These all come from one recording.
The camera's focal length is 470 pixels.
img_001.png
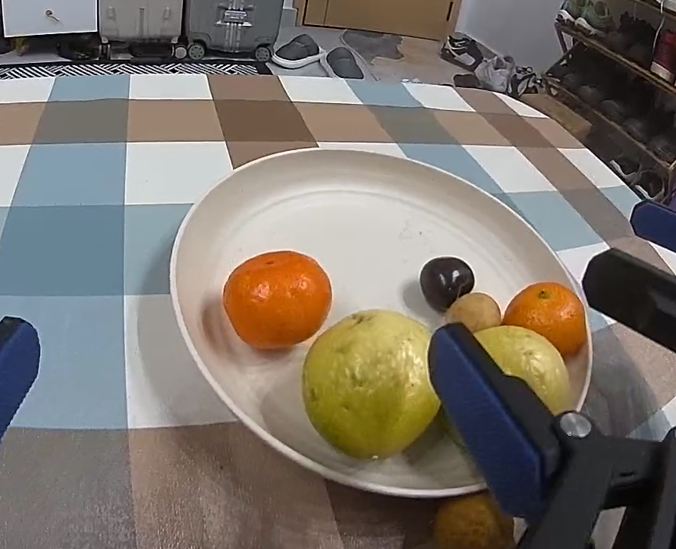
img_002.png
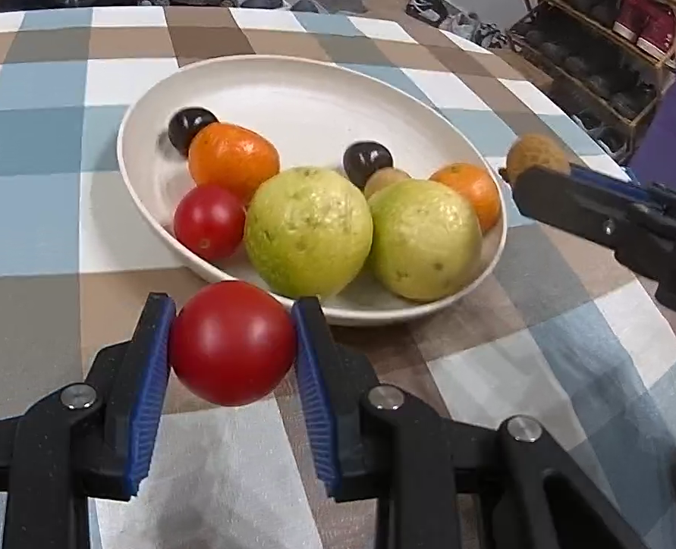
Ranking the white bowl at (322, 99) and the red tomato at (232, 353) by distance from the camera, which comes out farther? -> The white bowl
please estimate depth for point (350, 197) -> 16.7 cm
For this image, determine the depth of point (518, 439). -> 7.8 cm
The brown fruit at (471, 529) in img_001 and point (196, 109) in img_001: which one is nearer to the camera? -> The brown fruit at (471, 529) in img_001
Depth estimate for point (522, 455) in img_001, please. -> 7.7 cm
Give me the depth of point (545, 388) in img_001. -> 14.8 cm
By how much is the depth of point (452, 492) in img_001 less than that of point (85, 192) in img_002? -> 5.7 cm
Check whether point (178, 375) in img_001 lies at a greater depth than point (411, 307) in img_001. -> No
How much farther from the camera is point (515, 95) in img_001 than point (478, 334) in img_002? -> 144.3 cm
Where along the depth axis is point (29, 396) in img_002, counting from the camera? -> 13.0 cm
